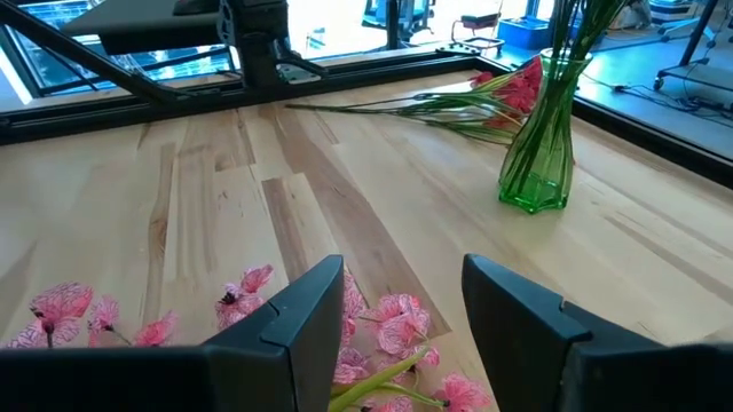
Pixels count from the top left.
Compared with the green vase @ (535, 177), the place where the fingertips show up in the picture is lower.
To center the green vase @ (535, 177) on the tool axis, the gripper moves 13 cm right and 3 cm down.
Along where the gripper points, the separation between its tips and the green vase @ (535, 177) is 21 cm.
